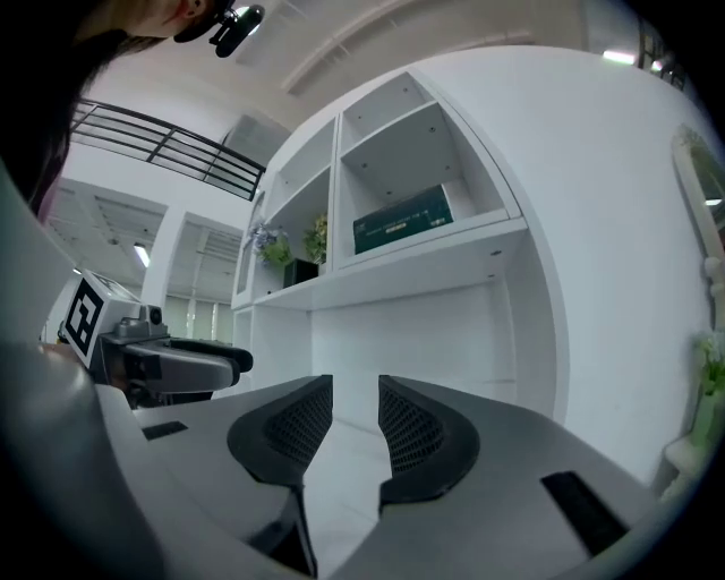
**What is the distance between the camera and pixel 300,262?
A. 94.6 centimetres B. 52.2 centimetres**
B. 52.2 centimetres

**Relative to the camera, is pixel 348,175 farther off than the pack at 402,220?
A. No B. Yes**
B. Yes

**Compute the norm of the vector from pixel 246,402 to the pack at 402,220.
A. 39.8 centimetres B. 26.1 centimetres**
B. 26.1 centimetres

**Taking 10 centimetres as the threshold, is pixel 335,229 beyond it from the camera?
A. No B. Yes**
B. Yes

**I'd like the distance from the camera to pixel 461,279.
A. 57.6 centimetres B. 105.2 centimetres C. 192.3 centimetres D. 31.5 centimetres**
D. 31.5 centimetres

